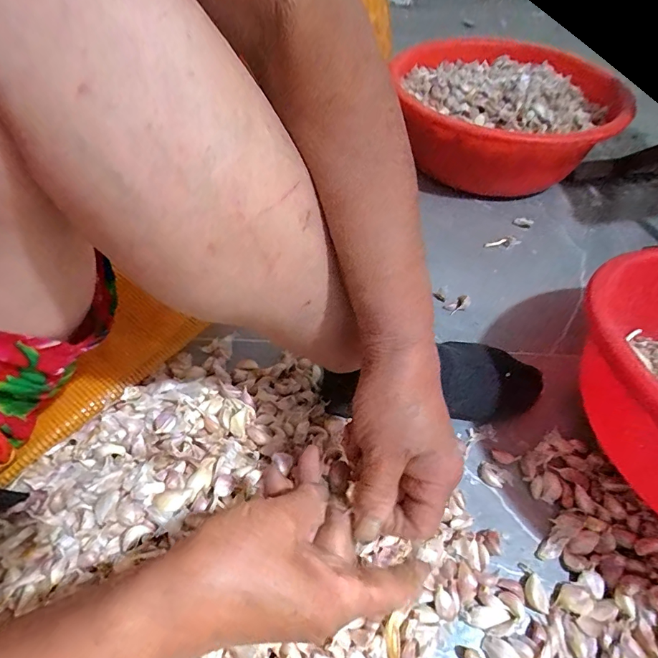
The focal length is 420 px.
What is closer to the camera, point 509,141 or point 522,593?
point 522,593

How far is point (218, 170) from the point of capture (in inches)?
7.81

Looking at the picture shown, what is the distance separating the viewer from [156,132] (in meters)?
0.18

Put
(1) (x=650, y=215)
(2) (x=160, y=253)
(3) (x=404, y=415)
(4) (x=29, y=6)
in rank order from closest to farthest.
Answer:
(4) (x=29, y=6), (2) (x=160, y=253), (3) (x=404, y=415), (1) (x=650, y=215)

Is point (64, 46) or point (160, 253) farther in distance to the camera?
point (160, 253)

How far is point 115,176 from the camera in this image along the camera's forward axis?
7.07 inches

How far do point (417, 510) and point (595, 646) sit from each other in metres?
0.21

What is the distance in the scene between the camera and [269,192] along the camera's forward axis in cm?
22.0

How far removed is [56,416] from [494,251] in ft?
1.95

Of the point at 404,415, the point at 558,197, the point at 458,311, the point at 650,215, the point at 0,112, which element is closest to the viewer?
the point at 0,112

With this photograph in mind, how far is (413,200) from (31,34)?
0.19 metres

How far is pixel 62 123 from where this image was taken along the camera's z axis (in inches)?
6.32

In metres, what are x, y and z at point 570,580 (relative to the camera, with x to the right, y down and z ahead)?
(0.209, 0.218, 0.360)

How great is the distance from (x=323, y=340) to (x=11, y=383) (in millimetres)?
230

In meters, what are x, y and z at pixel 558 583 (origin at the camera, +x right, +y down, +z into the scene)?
(0.198, 0.220, 0.359)

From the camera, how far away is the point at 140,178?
7.24 inches

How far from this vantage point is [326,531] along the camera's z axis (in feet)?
0.87

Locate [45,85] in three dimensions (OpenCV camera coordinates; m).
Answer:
(-0.103, -0.089, 0.151)

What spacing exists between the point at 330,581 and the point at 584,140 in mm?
686

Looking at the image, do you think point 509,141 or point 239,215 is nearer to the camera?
point 239,215

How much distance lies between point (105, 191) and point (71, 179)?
0.01 metres

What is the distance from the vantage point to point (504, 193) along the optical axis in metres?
0.74

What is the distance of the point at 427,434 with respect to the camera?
25.6cm
